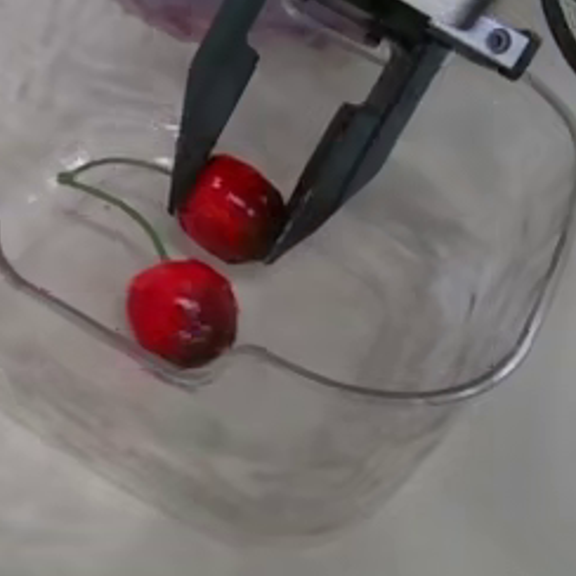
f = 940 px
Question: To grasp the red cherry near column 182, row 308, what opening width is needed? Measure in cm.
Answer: 3.0 centimetres

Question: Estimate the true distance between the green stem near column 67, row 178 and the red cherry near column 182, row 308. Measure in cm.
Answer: 8.0 centimetres

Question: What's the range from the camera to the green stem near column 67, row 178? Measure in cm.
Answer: 30.6 centimetres

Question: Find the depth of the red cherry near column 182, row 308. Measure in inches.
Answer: 9.9 inches

